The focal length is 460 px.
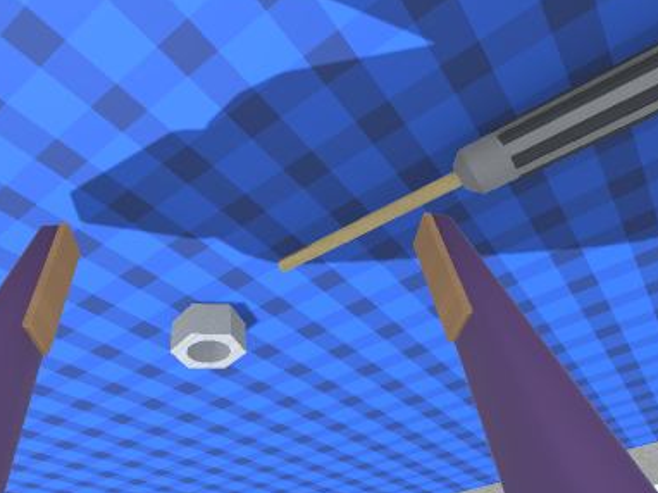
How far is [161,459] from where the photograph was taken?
0.721 feet

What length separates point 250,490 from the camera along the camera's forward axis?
10.67 inches

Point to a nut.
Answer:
(209, 326)

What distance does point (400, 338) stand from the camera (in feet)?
0.542

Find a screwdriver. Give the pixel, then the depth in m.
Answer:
[614,99], 0.091 m

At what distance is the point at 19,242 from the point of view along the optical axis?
103 mm

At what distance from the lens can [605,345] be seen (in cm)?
19.0

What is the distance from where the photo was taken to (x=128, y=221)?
0.341 ft

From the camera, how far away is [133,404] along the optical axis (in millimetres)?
174

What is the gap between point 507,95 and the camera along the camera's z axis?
97mm
